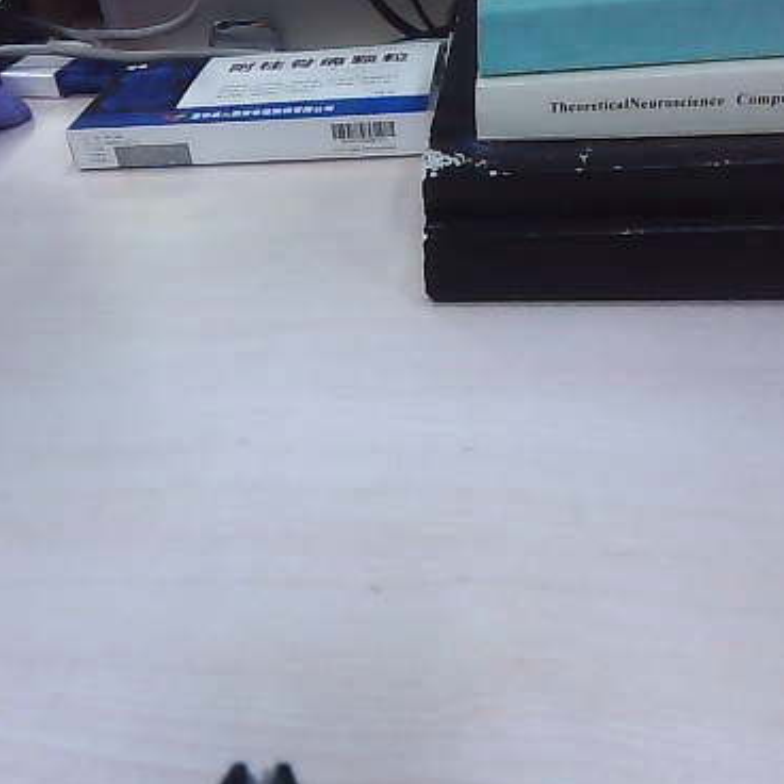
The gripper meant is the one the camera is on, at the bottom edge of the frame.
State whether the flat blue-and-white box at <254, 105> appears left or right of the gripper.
I'm going with left.
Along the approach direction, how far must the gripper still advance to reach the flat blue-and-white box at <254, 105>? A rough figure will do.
17 in ahead.
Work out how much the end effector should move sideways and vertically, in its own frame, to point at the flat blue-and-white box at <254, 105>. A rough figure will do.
The gripper should go 2 in to the left and 2 in down.
